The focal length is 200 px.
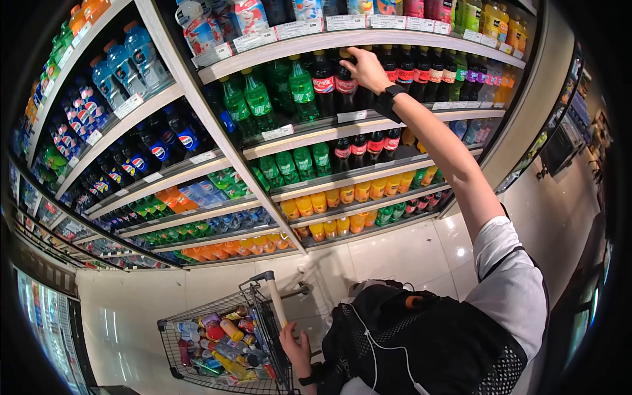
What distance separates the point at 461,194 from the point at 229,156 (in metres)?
0.54

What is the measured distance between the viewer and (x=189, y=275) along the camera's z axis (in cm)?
145.6

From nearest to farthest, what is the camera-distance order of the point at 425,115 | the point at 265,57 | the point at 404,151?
the point at 425,115, the point at 265,57, the point at 404,151

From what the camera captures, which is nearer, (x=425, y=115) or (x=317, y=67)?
(x=425, y=115)

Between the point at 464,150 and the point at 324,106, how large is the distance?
41.0 centimetres

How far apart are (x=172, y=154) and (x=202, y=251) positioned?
0.91 meters

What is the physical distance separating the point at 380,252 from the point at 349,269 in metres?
0.28

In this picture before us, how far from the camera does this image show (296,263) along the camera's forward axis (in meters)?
1.49

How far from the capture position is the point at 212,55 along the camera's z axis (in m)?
0.33

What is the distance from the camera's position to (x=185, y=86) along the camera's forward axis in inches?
12.18

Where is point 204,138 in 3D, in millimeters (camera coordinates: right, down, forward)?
(-365, -191, 616)

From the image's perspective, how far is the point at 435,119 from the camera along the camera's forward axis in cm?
29.2

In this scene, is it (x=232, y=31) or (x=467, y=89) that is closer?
(x=232, y=31)

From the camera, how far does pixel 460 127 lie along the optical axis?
0.69 meters

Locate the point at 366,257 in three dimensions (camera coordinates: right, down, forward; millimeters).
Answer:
(437, 482, 1453)

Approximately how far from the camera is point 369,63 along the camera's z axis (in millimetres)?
345

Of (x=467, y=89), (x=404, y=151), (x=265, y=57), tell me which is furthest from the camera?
(x=404, y=151)

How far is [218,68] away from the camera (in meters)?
0.34

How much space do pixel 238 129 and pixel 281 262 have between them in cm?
116.5

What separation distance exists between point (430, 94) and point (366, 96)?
24.3cm

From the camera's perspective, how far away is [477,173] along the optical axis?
0.760ft

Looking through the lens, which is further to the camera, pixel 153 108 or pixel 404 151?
pixel 404 151

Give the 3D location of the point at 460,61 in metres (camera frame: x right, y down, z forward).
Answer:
(0.499, -0.438, 0.414)
